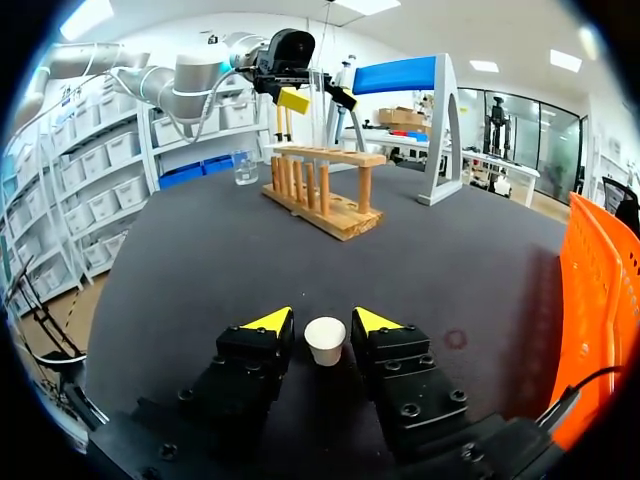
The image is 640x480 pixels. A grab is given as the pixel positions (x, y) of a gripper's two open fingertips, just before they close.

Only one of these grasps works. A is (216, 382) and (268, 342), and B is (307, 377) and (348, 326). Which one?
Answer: B

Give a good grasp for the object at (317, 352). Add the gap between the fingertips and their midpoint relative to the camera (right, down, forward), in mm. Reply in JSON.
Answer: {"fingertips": [[288, 351], [363, 344]], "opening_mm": 43, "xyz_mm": [1, 66, 108]}

